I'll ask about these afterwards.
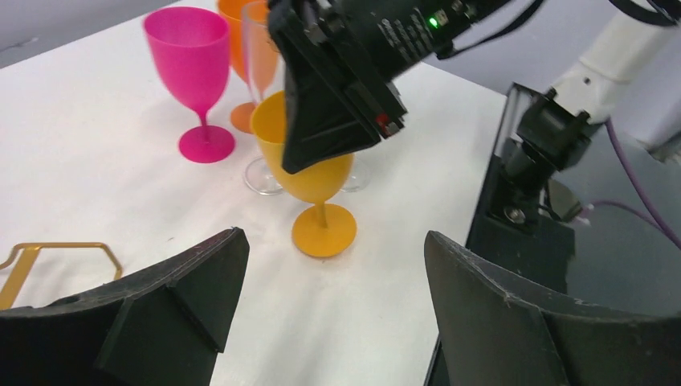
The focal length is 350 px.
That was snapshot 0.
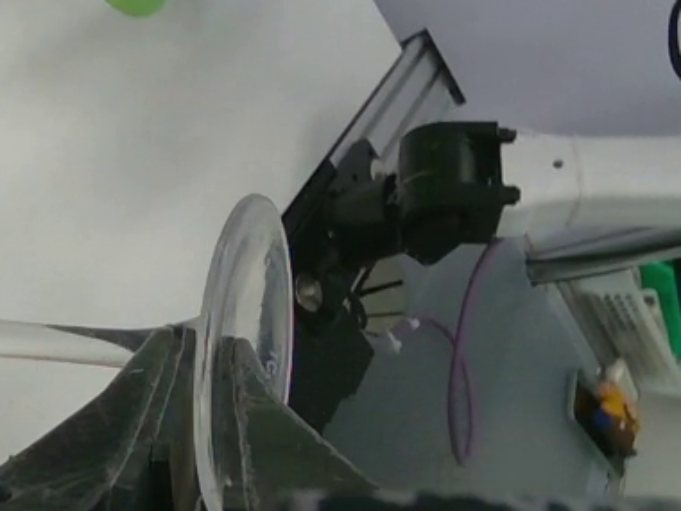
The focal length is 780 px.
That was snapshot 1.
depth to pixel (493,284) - 85.9 cm
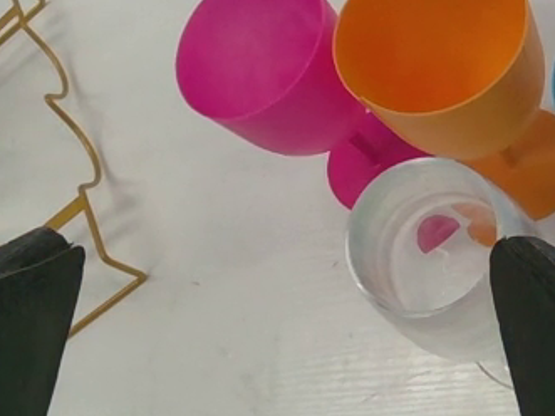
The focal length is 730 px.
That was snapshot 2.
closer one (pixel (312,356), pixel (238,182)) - pixel (312,356)
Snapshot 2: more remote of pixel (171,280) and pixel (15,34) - pixel (15,34)
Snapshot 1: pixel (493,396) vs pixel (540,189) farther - pixel (493,396)
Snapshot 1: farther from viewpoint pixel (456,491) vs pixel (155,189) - pixel (456,491)
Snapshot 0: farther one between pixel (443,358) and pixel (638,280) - pixel (638,280)
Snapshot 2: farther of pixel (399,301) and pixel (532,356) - pixel (399,301)
